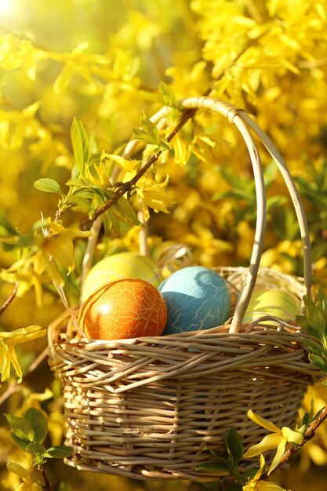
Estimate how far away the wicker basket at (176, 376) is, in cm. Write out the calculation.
Edges: (263, 130), (70, 464)
Real size ≈ 21.2 cm
Size in pixels = √((263 - 70)² + (464 - 130)²) = 386 px
Focal length ≈ 1310 px
Depth = focal length × real size / size in pixels = 1310 × 21.2 / 386 = 71.9 cm
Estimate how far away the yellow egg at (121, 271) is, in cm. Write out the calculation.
Edges: (81, 294), (161, 277)
Real size ≈ 5.0 cm
Size in pixels = √((161 - 81)² + (294 - 277)²) = 82 px
Depth = focal length × real size / size in pixels = 1310 × 5.0 / 82 = 79.9 cm
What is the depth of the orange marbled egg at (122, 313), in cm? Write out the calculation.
Edges: (79, 311), (167, 311)
Real size ≈ 5.0 cm
Size in pixels = 167 - 79 = 88 px
Depth = focal length × real size / size in pixels = 1310 × 5.0 / 88 = 74.4 cm
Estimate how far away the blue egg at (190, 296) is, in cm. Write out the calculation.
Edges: (159, 291), (229, 291)
Real size ≈ 4.1 cm
Size in pixels = 229 - 159 = 70 px
Depth = focal length × real size / size in pixels = 1310 × 4.1 / 70 = 76.7 cm
